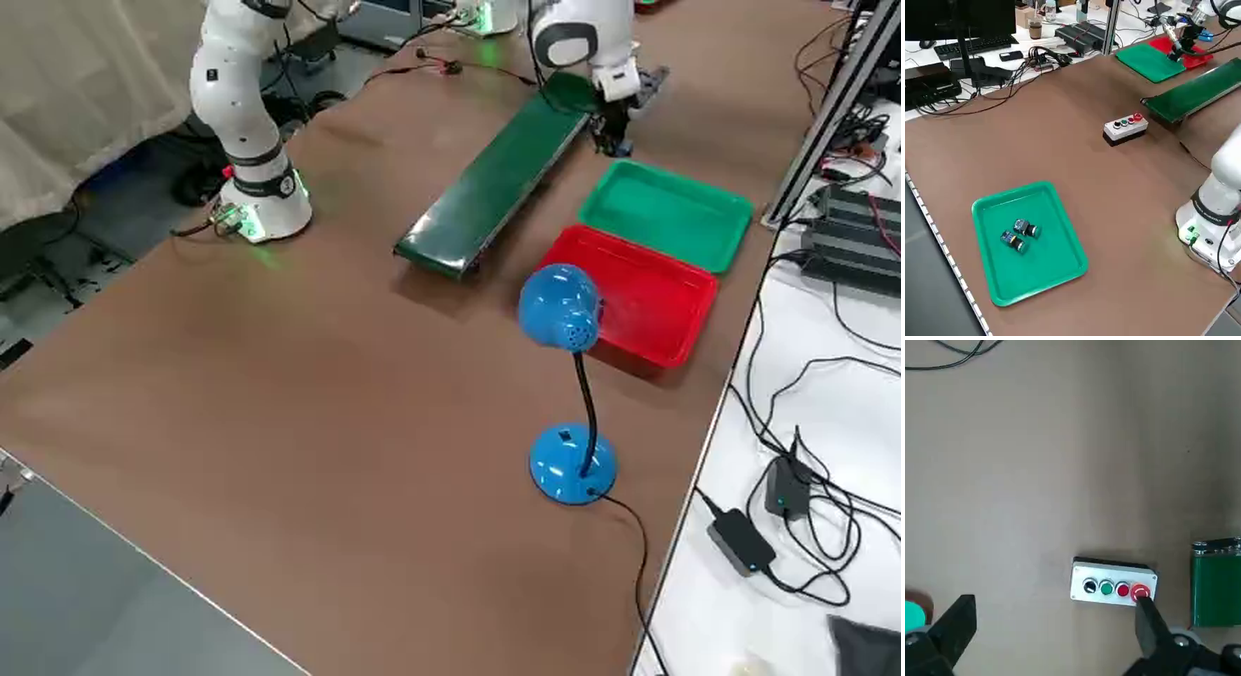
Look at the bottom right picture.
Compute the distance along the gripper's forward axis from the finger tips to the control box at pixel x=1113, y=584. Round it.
About 37cm.
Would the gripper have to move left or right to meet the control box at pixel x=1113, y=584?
Right.
